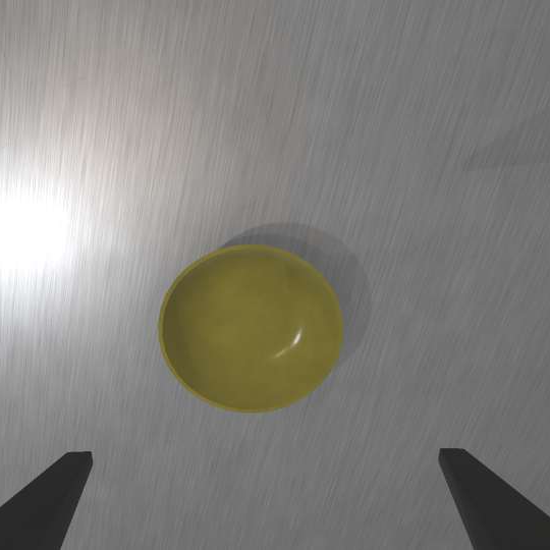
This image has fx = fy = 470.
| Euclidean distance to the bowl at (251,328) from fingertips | 0.215 m |
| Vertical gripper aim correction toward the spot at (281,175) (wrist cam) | Up |
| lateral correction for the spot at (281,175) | Right |
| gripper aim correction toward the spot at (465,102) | Right: 0.133 m and up: 0.091 m |
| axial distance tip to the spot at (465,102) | 0.219 m |
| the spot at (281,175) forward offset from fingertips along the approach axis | 0.214 m |
